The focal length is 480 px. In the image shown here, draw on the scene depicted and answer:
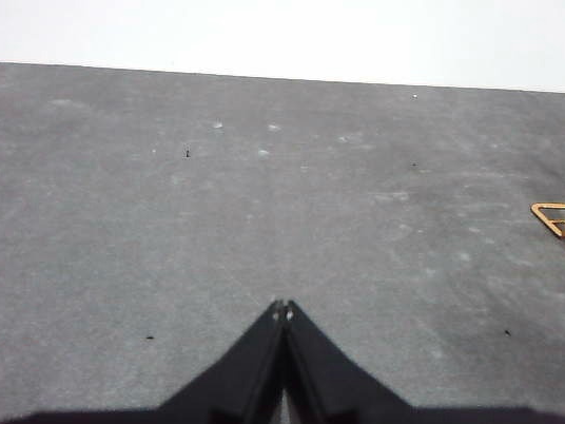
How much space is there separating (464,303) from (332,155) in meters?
0.228

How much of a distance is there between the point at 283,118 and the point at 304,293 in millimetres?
312

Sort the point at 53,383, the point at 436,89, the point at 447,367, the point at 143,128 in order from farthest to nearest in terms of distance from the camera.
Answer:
1. the point at 436,89
2. the point at 143,128
3. the point at 447,367
4. the point at 53,383

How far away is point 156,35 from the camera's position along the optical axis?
0.679 metres

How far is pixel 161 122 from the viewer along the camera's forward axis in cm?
54.0

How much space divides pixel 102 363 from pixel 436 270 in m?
0.232

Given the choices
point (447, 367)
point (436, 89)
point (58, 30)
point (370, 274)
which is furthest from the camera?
point (436, 89)

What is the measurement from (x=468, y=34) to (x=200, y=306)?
62.2 cm

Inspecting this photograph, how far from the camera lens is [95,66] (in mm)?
693

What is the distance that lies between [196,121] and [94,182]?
16.9cm

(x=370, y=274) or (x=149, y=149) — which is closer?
(x=370, y=274)

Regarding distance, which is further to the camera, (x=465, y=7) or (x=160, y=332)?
(x=465, y=7)

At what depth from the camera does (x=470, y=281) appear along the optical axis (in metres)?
0.342

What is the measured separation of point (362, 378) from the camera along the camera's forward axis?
8.8cm

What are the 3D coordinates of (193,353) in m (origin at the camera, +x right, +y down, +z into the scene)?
(-0.050, 0.079, 0.267)

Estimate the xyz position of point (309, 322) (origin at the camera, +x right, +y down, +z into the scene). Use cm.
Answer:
(0.6, 2.6, 11.2)

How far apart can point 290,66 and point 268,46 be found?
0.144ft

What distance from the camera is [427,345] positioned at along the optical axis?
0.938ft

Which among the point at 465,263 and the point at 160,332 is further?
the point at 465,263

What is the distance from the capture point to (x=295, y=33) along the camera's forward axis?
0.695 meters

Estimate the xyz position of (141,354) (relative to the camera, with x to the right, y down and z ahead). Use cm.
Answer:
(-7.8, 7.9, 26.4)

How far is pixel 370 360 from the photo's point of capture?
10.74 inches

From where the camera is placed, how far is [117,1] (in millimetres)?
652
